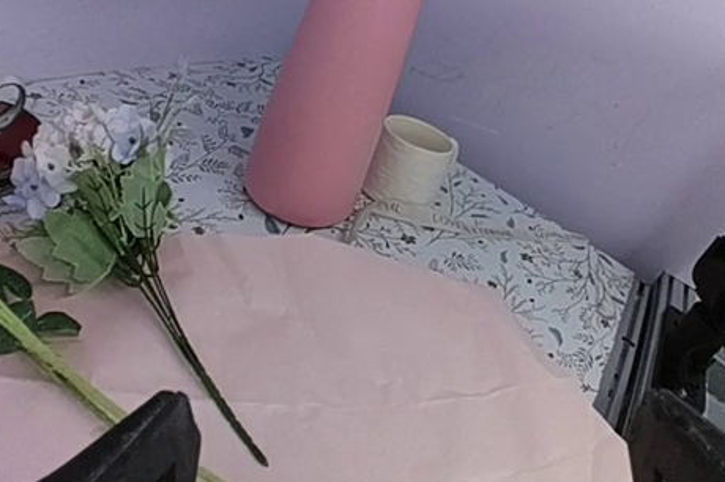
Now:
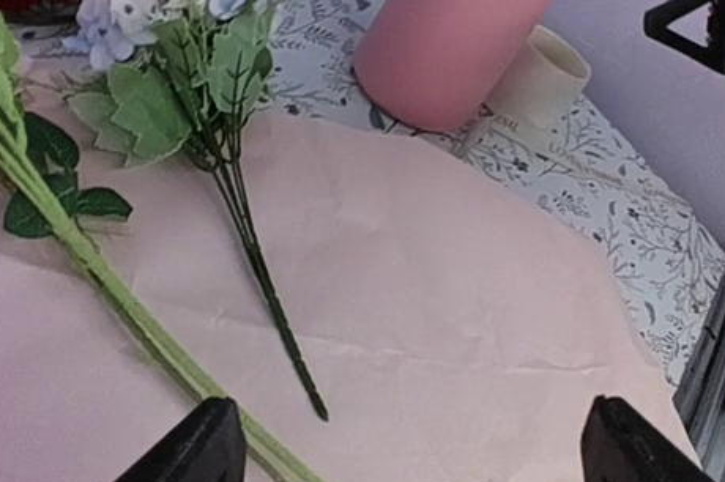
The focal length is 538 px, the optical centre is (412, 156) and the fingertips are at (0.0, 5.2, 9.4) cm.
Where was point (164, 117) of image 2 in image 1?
[93, 248]
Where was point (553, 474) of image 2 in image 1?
out of view
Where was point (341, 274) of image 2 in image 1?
[259, 351]
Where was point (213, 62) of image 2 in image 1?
[124, 199]
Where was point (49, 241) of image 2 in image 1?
[20, 355]
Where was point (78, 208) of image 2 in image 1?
[38, 327]
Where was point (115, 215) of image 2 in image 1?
[68, 331]
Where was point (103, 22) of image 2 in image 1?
[33, 180]
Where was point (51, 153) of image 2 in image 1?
[9, 288]
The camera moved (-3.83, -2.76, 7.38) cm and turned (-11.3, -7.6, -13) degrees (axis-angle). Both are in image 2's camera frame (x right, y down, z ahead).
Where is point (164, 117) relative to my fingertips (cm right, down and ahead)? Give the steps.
In image 1: (93, 248)
Lens distortion: too large to triangulate
Estimated depth ≈ 27.6 cm
Right of the camera ≈ -13.7 cm
Down from the camera ≈ -2.2 cm
Offset = (right, down, depth) − fingertips = (-13.7, -2.2, 27.6) − (0.0, 5.2, 9.4) = (-13.7, -7.4, 18.2) cm
If I closed now, would that point be between the fingertips? no
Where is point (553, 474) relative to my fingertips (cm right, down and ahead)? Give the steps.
In image 1: out of view, so can't triangulate
Estimated depth ≈ 28.8 cm
Right of the camera ≈ 8.8 cm
Down from the camera ≈ 19.9 cm
Offset = (right, down, depth) − fingertips = (8.8, 19.9, 28.8) − (0.0, 5.2, 9.4) = (8.8, 14.7, 19.4) cm
If I closed now, would that point be between the fingertips? no
